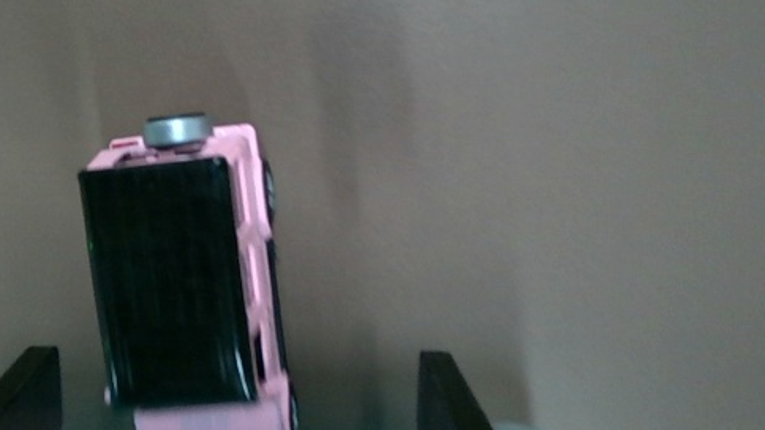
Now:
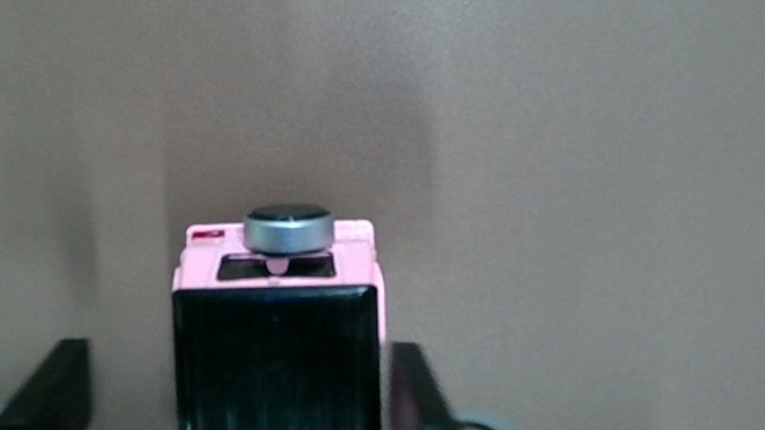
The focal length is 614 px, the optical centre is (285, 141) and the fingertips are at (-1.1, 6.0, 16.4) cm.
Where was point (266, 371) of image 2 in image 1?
[147, 226]
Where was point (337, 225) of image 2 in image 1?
[225, 128]
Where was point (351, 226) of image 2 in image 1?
[237, 132]
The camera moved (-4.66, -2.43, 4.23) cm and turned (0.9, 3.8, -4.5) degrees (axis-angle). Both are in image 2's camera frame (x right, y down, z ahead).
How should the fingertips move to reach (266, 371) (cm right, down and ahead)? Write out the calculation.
Same point in image 1: (147, 226)
Lens distortion: small
With the camera's turn undone = (147, 226) rotated by (-0.9, -3.8, 4.5) degrees = (96, 225)
Parallax in x = 96 − 266 = -170 px
Pixels from centre = 96 − 285 = -189 px
Depth = (focal length × move right − pixels from centre × move ahead) ÷ parallax = (614 × (-4.66) − (-189) × 4.23) ÷ (-170) = (-2861.24 − (-799.47)) ÷ (-170) = -2061.77 ÷ (-170) = 12.1 cm
Right of the camera = (x − centre x) × depth ÷ focal length = (266 − 285) × 12.1 ÷ 614 = -0.4 cm
Down from the camera = (y − centre y) × depth ÷ focal length = (371 − 141) × 12.1 ÷ 614 = 4.5 cm
From the fingertips = (right, down, depth) − fingertips = (-0.4, 4.5, 12.1) − (-1.1, 6.0, 16.4) = (0.7, -1.5, -4.3) cm
Between the fingers? no
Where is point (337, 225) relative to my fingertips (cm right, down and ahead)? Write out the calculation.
Same point in image 1: (225, 128)
Lens distortion: small
With the camera's turn undone = (225, 128) rotated by (-0.9, -3.8, 4.5) degrees = (184, 131)
Parallax in x = 184 − 337 = -153 px
Pixels from centre = 184 − 285 = -101 px
Depth = (focal length × move right − pixels from centre × move ahead) ÷ parallax = (614 × (-4.66) − (-101) × 4.23) ÷ (-153) = (-2861.24 − (-427.23)) ÷ (-153) = -2434.01 ÷ (-153) = 15.9 cm
Right of the camera = (x − centre x) × depth ÷ focal length = (337 − 285) × 15.9 ÷ 614 = 1.3 cm
Down from the camera = (y − centre y) × depth ÷ focal length = (225 − 141) × 15.9 ÷ 614 = 2.2 cm
From the fingertips = (right, down, depth) − fingertips = (1.3, 2.2, 15.9) − (-1.1, 6.0, 16.4) = (2.4, -3.8, -0.5) cm
Between the fingers? no
